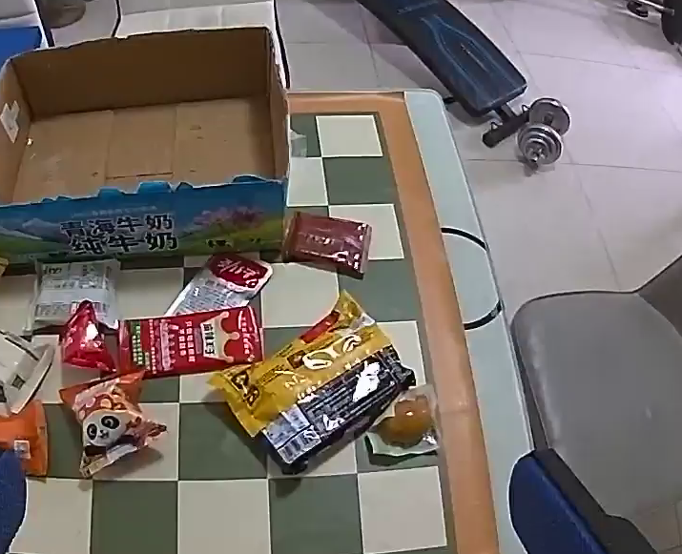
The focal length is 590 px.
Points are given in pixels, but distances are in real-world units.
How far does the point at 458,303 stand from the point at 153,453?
33.2cm

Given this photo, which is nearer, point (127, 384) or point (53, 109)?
point (127, 384)

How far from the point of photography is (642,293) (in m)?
0.97

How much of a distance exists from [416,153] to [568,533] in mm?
638

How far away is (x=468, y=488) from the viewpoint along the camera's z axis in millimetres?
495

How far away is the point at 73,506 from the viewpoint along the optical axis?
1.457 feet

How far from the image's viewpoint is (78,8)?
1.92 m

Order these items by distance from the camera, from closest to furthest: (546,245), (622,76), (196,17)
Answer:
(196,17), (546,245), (622,76)

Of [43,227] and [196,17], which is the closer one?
[43,227]

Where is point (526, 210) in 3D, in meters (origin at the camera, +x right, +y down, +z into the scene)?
(0.531, -0.189, 1.615)

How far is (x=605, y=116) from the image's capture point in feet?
6.26

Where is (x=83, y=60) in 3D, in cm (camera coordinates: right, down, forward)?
(-30.2, -26.3, 62.1)

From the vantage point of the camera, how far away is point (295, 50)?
1.92 m

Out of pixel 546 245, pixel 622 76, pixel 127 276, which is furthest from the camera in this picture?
pixel 622 76

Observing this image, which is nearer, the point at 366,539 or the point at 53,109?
the point at 366,539

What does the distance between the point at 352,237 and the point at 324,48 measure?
152.0 centimetres

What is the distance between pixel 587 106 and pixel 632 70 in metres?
0.45

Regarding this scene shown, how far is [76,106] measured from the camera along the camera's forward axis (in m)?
0.67

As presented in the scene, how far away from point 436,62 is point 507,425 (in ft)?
4.76

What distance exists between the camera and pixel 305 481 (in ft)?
1.59

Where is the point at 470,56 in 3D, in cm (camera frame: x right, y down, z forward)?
(43.2, -70.6, 177.5)

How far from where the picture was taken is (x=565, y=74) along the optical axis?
2019mm

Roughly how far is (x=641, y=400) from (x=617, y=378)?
5.7 centimetres
